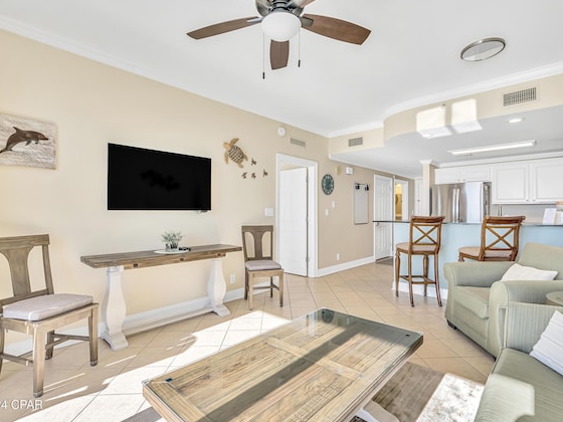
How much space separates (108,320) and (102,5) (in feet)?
8.11

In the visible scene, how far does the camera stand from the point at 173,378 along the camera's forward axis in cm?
130

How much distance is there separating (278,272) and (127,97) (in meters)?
2.49

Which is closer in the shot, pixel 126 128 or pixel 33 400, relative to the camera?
pixel 33 400

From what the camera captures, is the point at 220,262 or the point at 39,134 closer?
the point at 39,134

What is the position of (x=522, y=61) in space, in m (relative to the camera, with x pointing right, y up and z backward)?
(2.32, 1.44, -2.69)

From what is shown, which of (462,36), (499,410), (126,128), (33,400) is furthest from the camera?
(126,128)

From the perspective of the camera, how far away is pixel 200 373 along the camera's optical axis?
53.3 inches

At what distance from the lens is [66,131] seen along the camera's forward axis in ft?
8.52

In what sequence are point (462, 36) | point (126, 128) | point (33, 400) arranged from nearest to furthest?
1. point (33, 400)
2. point (462, 36)
3. point (126, 128)

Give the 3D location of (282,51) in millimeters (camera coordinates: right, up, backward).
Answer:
(7, 1140, -2066)

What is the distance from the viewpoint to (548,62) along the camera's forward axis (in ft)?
8.84

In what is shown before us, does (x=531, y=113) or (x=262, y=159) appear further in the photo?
(x=262, y=159)

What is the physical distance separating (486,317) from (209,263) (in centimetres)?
285

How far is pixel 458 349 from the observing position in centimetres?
239

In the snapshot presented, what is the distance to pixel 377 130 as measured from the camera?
4626mm

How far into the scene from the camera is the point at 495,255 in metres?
3.10

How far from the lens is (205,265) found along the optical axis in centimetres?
357

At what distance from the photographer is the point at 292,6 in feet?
5.39

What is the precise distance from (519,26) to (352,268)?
448 cm

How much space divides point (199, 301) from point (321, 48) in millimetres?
2998

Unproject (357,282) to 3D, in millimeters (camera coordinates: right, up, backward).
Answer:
(1244, -1173, -4675)

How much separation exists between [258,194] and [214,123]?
112cm
